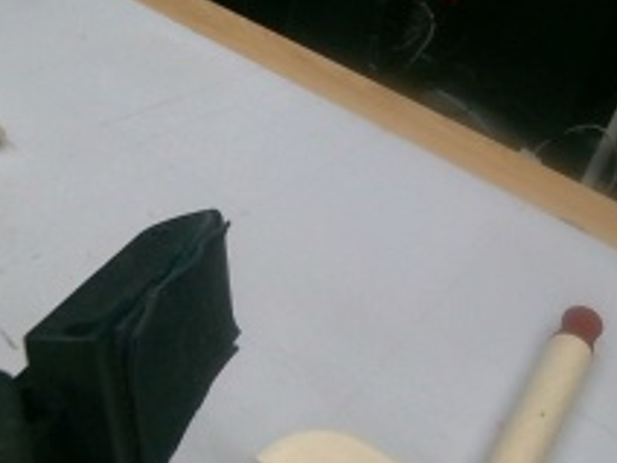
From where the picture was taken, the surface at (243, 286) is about 12.9 inches away.
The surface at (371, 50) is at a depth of 68.7 inches.
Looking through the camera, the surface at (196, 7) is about 25.5 inches away.
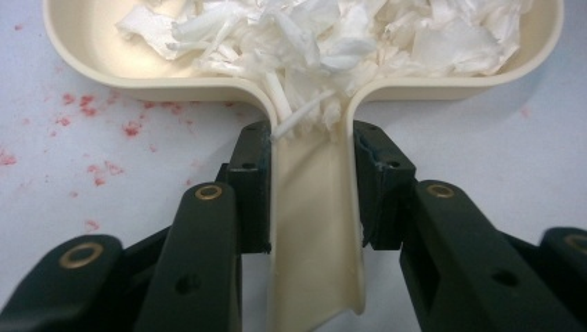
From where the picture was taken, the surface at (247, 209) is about 3.0 inches away.
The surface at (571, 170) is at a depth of 4.4 inches.
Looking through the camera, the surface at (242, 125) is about 4.4 inches away.
